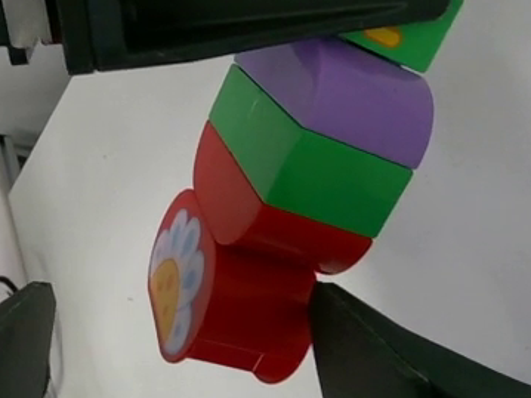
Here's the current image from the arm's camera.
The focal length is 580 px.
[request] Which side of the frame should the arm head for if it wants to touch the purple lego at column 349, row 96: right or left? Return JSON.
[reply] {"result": "right"}
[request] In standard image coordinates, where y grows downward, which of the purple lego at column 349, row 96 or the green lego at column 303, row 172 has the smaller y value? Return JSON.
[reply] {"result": "the purple lego"}
